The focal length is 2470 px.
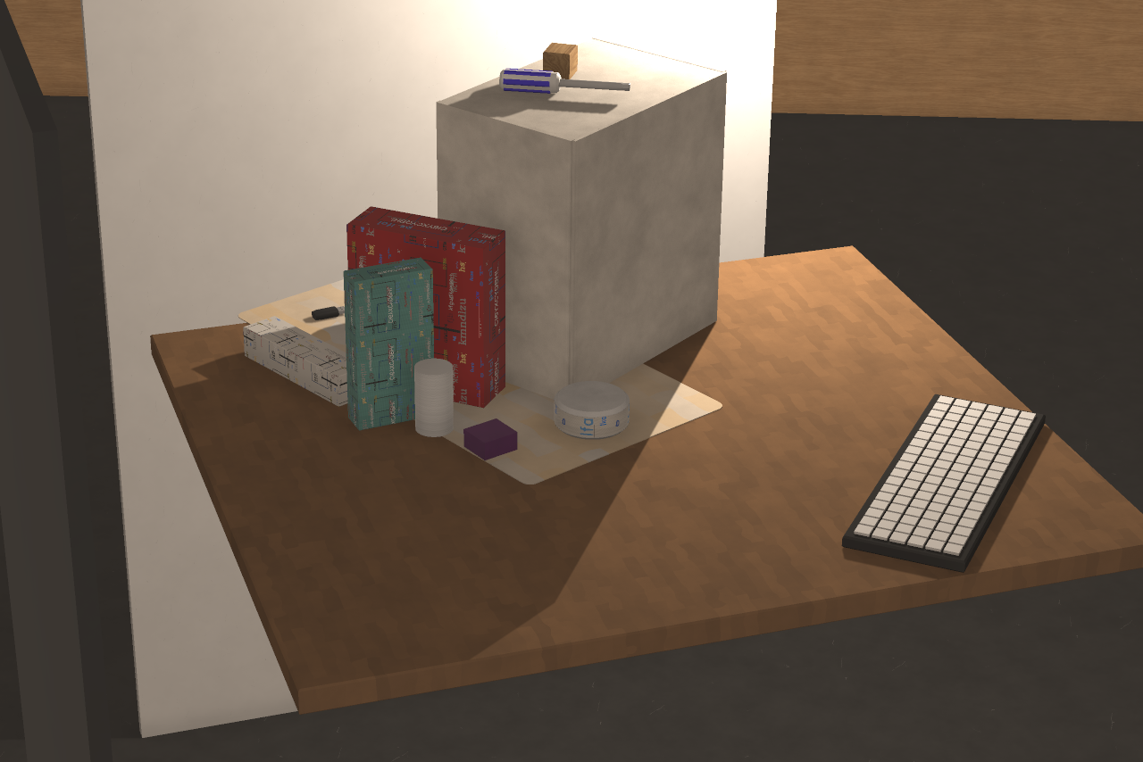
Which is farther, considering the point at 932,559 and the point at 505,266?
the point at 505,266

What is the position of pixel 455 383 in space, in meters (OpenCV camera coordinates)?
(-0.132, 0.003, 2.827)

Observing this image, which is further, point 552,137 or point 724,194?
point 724,194

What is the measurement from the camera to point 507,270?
111.07 inches

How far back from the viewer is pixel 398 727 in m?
3.648

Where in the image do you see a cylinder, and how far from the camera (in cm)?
(433,397), 274.0 cm

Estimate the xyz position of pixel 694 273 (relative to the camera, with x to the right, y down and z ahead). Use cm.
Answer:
(14.8, -12.9, 297.0)

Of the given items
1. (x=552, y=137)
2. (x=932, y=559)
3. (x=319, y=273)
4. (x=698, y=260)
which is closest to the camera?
(x=932, y=559)

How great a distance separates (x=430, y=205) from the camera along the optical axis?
3.393 meters

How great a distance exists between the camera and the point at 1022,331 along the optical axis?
489.6 centimetres

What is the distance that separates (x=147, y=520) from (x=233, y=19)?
73.6cm

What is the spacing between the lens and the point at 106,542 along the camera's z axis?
4.119 metres

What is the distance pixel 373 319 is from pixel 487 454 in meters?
0.194

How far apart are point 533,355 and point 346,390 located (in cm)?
21.9

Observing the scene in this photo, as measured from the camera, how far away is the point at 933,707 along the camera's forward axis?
12.175ft

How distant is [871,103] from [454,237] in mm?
3359

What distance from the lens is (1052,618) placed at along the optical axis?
3.938 metres

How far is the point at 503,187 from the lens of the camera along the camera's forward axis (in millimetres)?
2780

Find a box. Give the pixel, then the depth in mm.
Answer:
(298, 358), 2858 mm
